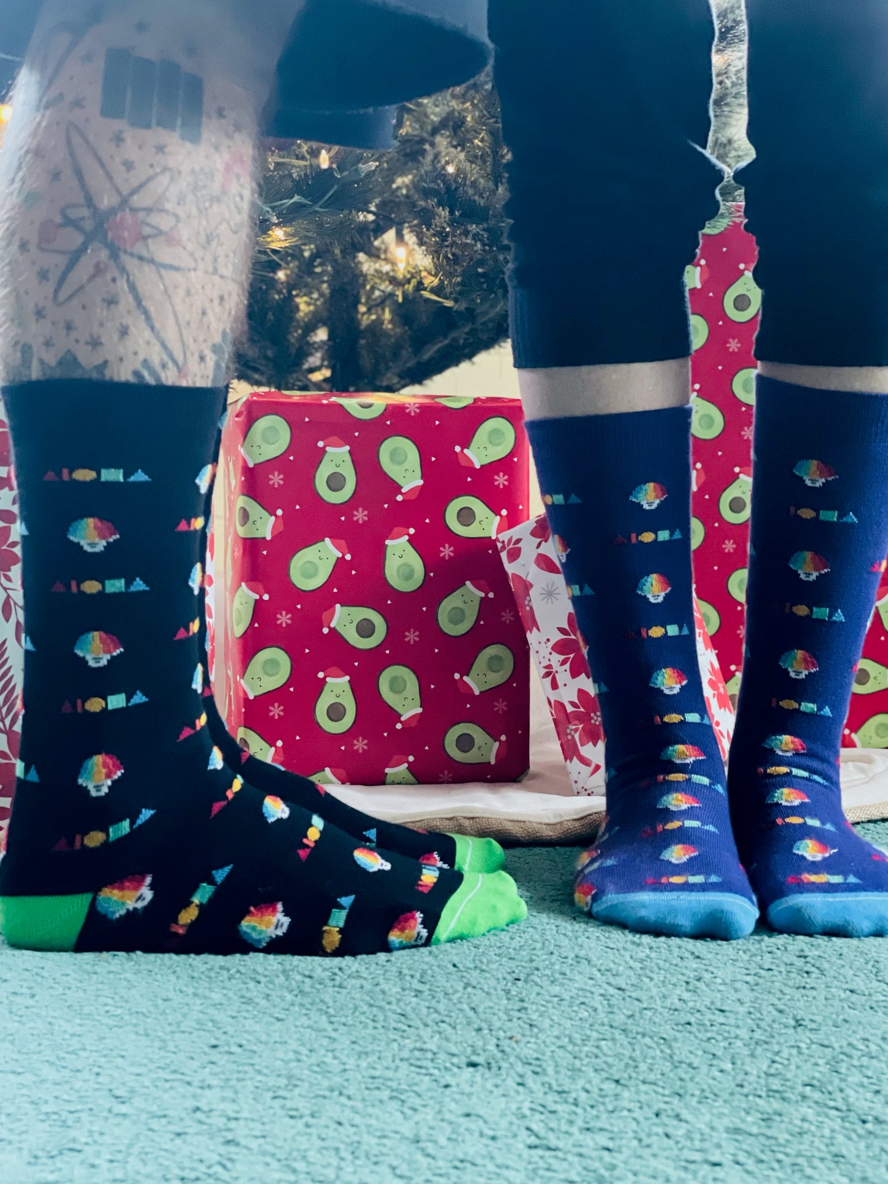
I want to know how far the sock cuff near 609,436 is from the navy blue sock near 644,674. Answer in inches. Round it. Approximately 6 in.
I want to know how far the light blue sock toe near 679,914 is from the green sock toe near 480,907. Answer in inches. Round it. Approximately 4 in.
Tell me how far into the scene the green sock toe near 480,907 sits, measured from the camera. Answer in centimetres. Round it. Approximately 82 cm.
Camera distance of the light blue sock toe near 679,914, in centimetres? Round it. Approximately 81 cm.
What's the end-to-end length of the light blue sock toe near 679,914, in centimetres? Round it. Approximately 9 cm.
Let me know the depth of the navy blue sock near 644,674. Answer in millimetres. Approximately 928 mm.
